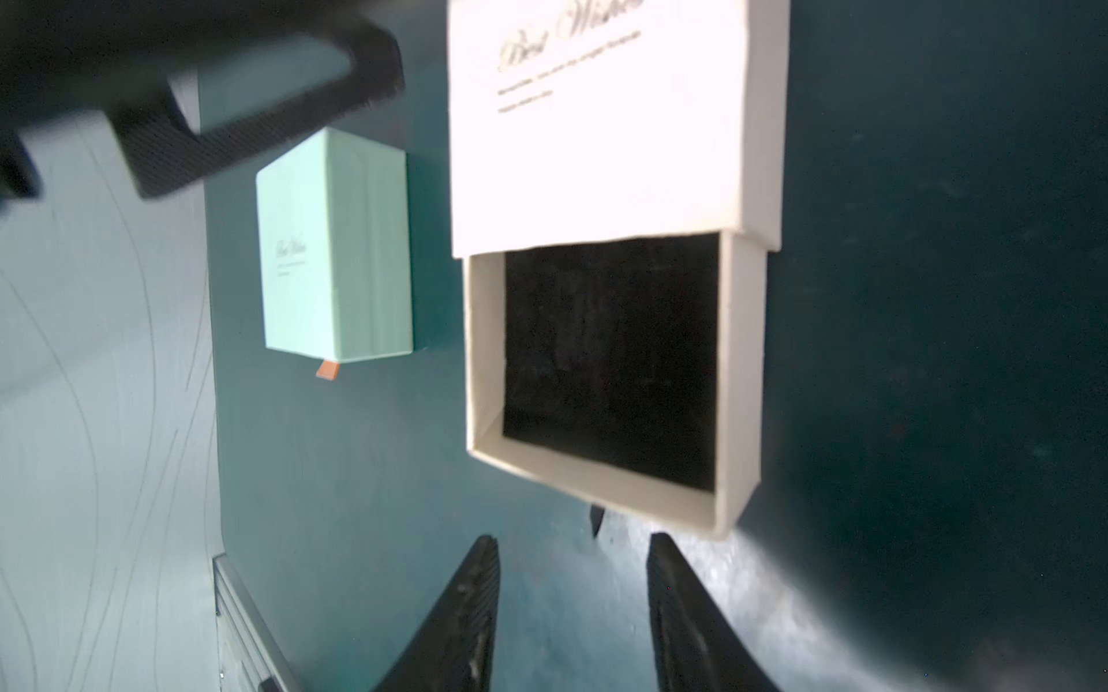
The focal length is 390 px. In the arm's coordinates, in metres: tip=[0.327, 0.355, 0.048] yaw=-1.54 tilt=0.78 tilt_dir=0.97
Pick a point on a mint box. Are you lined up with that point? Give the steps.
Mint box: at (336, 252)
Where the gripper would land, going straight down: (645, 511)
Gap right in the picture ≈ -0.126 m
Gap up in the picture ≈ 0.084 m
Picture right, in the arm's axes = (cos(yaw), sin(yaw)) = (cos(-1.54), sin(-1.54)) = (0.031, -1.000)
Picture up, in the arm's axes = (-sin(yaw), cos(yaw)) = (1.000, 0.031)
Move = gap right × picture right + gap up × picture up = -0.126 × (0.031, -1.000) + 0.084 × (1.000, 0.031) = (0.080, 0.129) m
Target = tip + move = (0.327, 0.355) + (0.080, 0.129) = (0.407, 0.484) m
Length of the move = √(0.080² + 0.129²) = 0.152 m
Lined up (within 0.02 m)? 0.152 ≥ 0.02, so no
